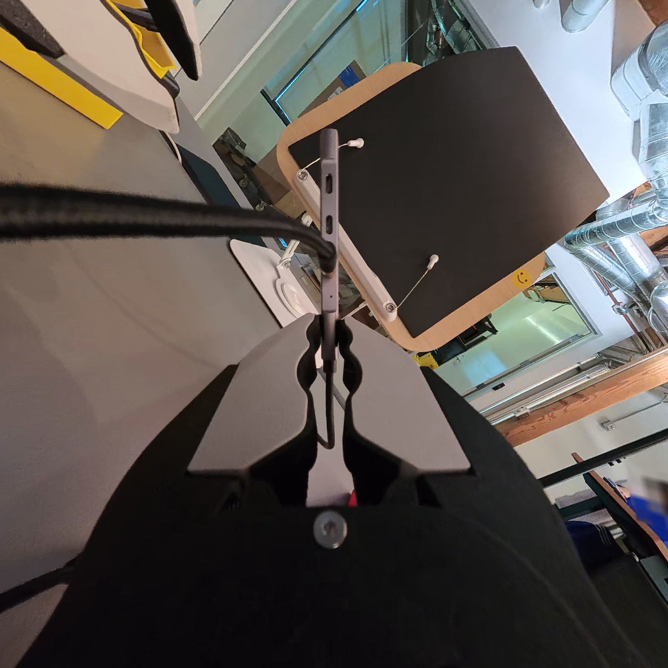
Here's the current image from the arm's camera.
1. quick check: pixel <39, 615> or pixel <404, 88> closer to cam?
Pixel <39, 615>
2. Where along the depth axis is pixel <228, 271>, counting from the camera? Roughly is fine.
Approximately 36 cm
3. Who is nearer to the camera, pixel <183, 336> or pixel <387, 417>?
Pixel <387, 417>
